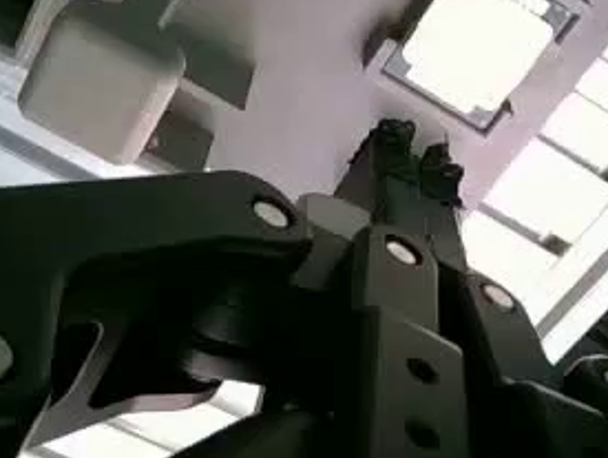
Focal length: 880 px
Q1. The point at (259, 21) vs the point at (111, 195): how much deeper into the scene is the first?
1: 106 mm 2: 225 mm 3: 476 mm 4: 1009 mm
A1. 2

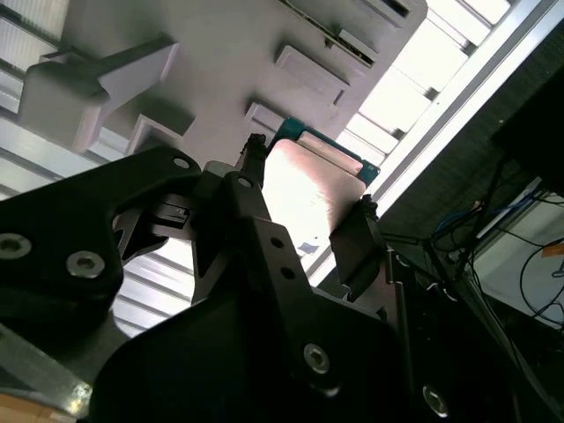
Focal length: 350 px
Q2. The point at (239, 40) vs the point at (428, 403): how much deeper into the scene is the first?
1: 371 mm 2: 189 mm 3: 96 mm
A2. 2

